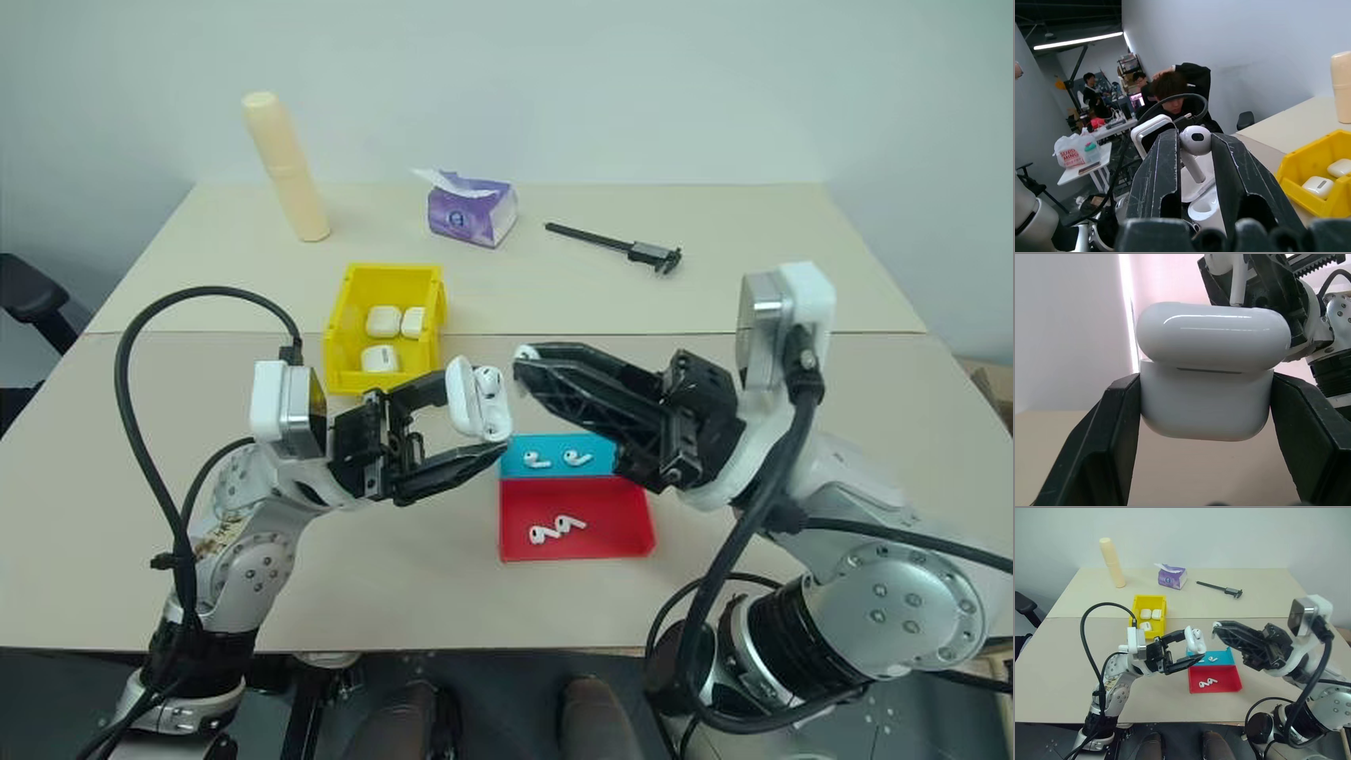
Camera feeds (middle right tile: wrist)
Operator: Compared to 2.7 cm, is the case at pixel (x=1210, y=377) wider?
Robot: yes
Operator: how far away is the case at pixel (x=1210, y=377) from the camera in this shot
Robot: That's 88 mm.
